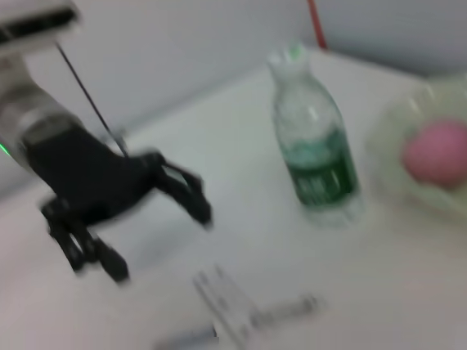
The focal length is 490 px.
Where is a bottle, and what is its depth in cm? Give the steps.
Location: (309, 129)
Edge pixels: (279, 147), (343, 127)
Span in the image = √((343 - 279)² + (147 - 127)²) = 67 px
True span ≈ 5.6 cm
Depth = focal length · true span / span in the image = 490 · 5.6 / 67 = 41.0 cm
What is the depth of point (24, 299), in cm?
52.6
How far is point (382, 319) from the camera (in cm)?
36.9
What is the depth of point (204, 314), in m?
0.428
